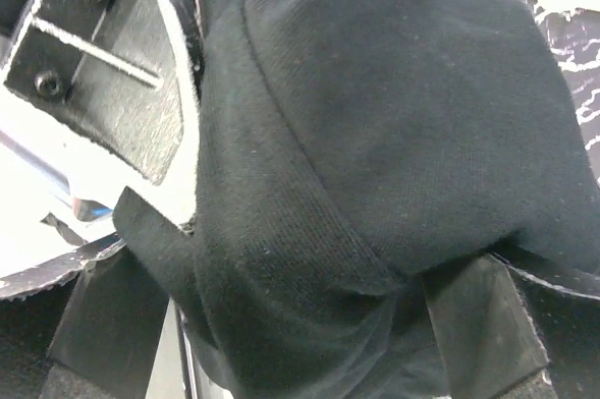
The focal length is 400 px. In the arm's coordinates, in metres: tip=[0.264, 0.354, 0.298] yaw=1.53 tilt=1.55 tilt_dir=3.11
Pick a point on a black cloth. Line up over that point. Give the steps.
Black cloth: pixel (389, 128)
Where the gripper would land: (292, 210)
Error right in the picture ≈ 0.042 m
Error up in the picture ≈ -0.018 m, after correcting for the viewing angle (in raw pixels, the point is above the landing spot)
Picture right, in the arm's axes = (cos(yaw), sin(yaw)) = (cos(1.53), sin(1.53)) = (0.041, 0.999)
Picture up, in the arm's axes = (-sin(yaw), cos(yaw)) = (-0.999, 0.041)
Move = error right × picture right + error up × picture up = 0.042 × (0.041, 0.999) + (-0.018) × (-0.999, 0.041) = (0.020, 0.041) m
Goal = tip + move = (0.264, 0.354) + (0.020, 0.041) = (0.284, 0.395) m
Length of the move = √(0.020² + 0.041²) = 0.046 m
Lined up already (within 0.02 m)? 0.046 ≥ 0.02, so no
